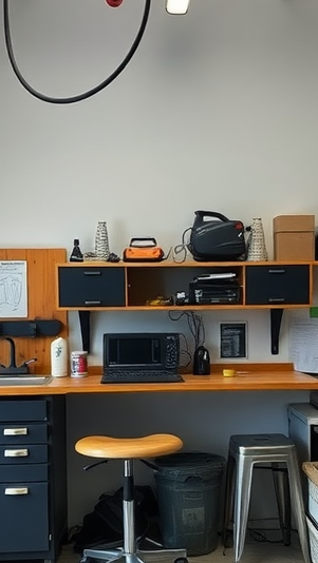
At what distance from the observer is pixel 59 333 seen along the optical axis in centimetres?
409

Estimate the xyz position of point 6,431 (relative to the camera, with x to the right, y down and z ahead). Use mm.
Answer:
(-734, 729, 3428)

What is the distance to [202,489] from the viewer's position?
11.9ft

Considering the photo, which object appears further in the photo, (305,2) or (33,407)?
(305,2)

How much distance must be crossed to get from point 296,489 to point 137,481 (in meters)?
1.00

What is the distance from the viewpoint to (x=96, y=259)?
13.0ft

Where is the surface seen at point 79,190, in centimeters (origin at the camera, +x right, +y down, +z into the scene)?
(-45, -52, 416)

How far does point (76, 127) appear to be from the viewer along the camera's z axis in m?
4.17

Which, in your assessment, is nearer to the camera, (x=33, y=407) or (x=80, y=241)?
(x=33, y=407)

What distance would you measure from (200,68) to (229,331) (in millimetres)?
1549

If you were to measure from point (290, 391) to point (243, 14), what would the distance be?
2.23 metres

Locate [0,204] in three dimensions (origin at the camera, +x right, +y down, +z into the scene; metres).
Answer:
(-0.90, -0.44, 4.14)

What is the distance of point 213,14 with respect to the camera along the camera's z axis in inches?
166

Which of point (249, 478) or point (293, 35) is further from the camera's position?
point (293, 35)

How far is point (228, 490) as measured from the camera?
3.92 meters

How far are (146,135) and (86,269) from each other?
913 millimetres

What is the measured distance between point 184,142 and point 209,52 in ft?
1.81

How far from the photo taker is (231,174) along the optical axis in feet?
13.8

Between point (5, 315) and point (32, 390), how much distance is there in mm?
773

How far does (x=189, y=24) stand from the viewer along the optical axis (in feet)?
13.8

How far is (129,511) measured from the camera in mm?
3314
